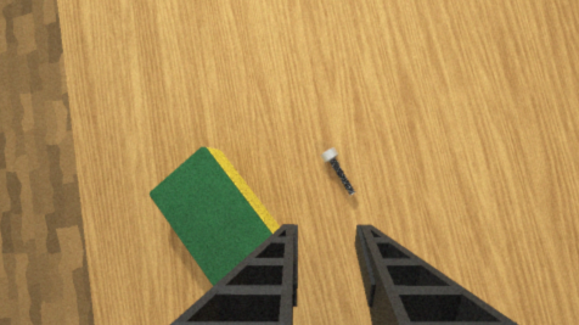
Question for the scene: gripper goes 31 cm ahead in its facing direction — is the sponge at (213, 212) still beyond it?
nope

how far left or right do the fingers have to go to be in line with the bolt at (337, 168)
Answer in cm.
2.5 cm right

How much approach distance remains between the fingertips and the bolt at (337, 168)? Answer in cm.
17.0 cm

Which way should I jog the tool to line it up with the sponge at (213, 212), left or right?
left

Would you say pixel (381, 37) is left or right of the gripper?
right

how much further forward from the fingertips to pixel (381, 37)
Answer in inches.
9.2 in

